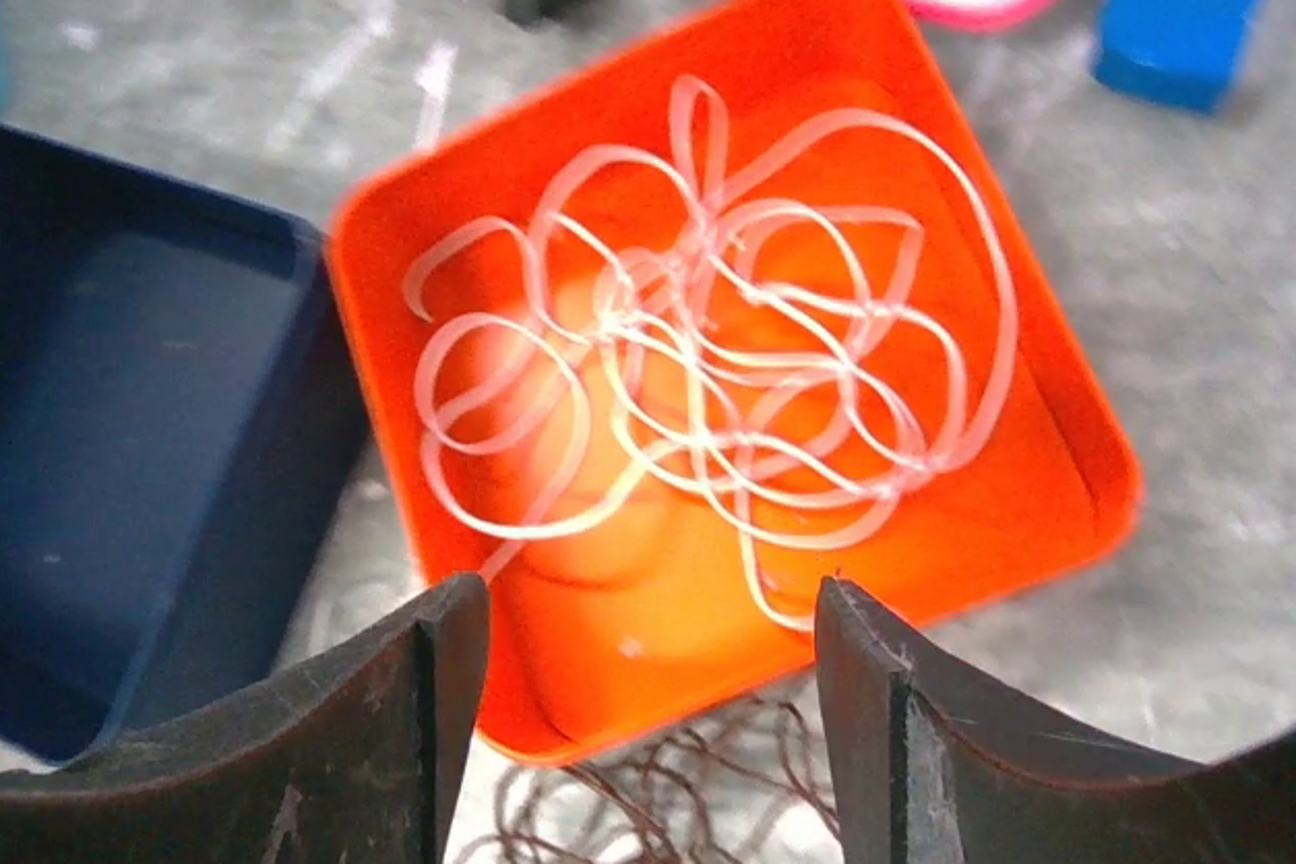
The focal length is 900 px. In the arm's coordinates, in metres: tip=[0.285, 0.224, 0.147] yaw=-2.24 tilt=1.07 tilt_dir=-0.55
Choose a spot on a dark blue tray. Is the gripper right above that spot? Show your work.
Dark blue tray: pixel (79, 426)
Spot straight below the gripper: (766, 631)
Error right in the picture ≈ -0.272 m
Error up in the picture ≈ 0.082 m
Picture right, in the arm's axes = (cos(yaw), sin(yaw)) = (cos(-2.24), sin(-2.24)) = (-0.620, -0.784)
Picture up, in the arm's axes = (-sin(yaw), cos(yaw)) = (0.784, -0.620)
Move = error right * picture right + error up * picture up = -0.272 * (-0.620, -0.784) + 0.082 * (0.784, -0.620) = (0.233, 0.162) m
Goal = tip + move = (0.285, 0.224) + (0.233, 0.162) = (0.518, 0.386) m
Length of the move = sqrt(0.233^2 + 0.162^2) = 0.284 m
Lined up (within 0.02 m)? 0.284 >= 0.02, so no
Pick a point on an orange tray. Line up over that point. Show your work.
Orange tray: pixel (633, 637)
Spot straight below the gripper: (766, 631)
Error right in the picture ≈ -0.042 m
Error up in the picture ≈ -0.001 m
Picture right, in the arm's axes = (cos(yaw), sin(yaw)) = (cos(-2.24), sin(-2.24)) = (-0.620, -0.784)
Picture up, in the arm's axes = (-sin(yaw), cos(yaw)) = (0.784, -0.620)
Move = error right * picture right + error up * picture up = -0.042 * (-0.620, -0.784) + (-0.001) * (0.784, -0.620) = (0.025, 0.034) m
Goal = tip + move = (0.285, 0.224) + (0.025, 0.034) = (0.310, 0.258) m
Length of the move = sqrt(0.025^2 + 0.034^2) = 0.042 m
Lined up to begin with (within 0.02 m)? 0.042 >= 0.02, so no
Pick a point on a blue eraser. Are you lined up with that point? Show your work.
Blue eraser: pixel (1168, 60)
Spot straight below the gripper: (766, 631)
Error right in the picture ≈ 0.126 m
Error up in the picture ≈ 0.165 m
Picture right, in the arm's axes = (cos(yaw), sin(yaw)) = (cos(-2.24), sin(-2.24)) = (-0.620, -0.784)
Picture up, in the arm's axes = (-sin(yaw), cos(yaw)) = (0.784, -0.620)
Move = error right * picture right + error up * picture up = 0.126 * (-0.620, -0.784) + 0.165 * (0.784, -0.620) = (0.051, -0.201) m
Goal = tip + move = (0.285, 0.224) + (0.051, -0.201) = (0.336, 0.023) m
Length of the move = sqrt(0.051^2 + (-0.201)^2) = 0.207 m
Lined up (within 0.02 m)? 0.207 >= 0.02, so no
